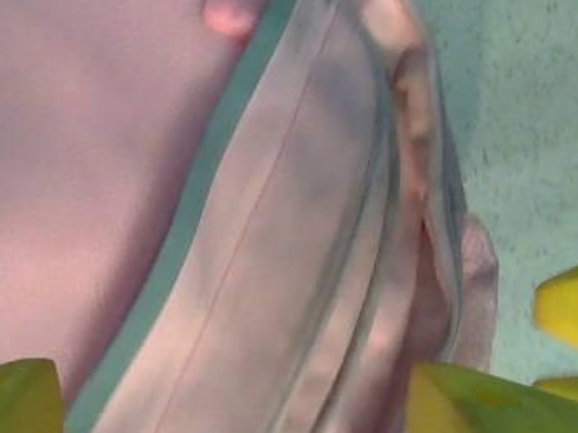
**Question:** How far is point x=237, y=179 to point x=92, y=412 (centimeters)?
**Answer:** 8.1 centimeters

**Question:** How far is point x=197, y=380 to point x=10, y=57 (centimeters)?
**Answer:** 11.5 centimeters

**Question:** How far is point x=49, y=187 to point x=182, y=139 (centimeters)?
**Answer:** 4.5 centimeters

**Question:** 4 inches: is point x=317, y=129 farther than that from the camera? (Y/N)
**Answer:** Y

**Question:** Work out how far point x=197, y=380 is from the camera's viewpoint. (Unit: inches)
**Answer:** 7.7 inches

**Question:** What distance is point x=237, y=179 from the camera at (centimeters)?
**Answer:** 20.7 centimeters

